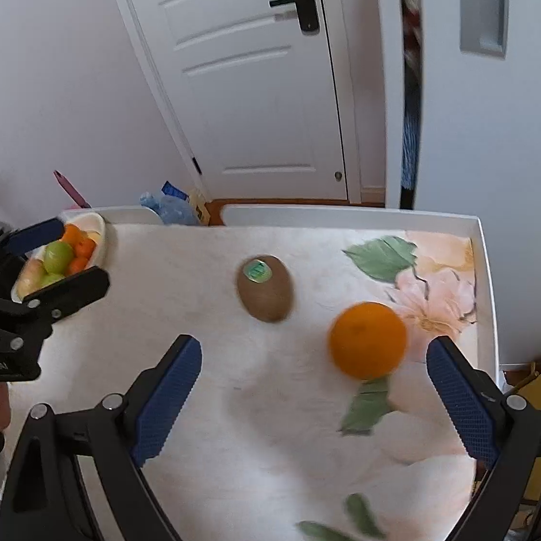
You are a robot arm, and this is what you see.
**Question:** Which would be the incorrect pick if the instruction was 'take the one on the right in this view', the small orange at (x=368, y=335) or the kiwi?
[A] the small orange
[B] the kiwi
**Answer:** [B]

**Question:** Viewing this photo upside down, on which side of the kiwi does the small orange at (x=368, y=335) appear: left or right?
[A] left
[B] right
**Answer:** [A]

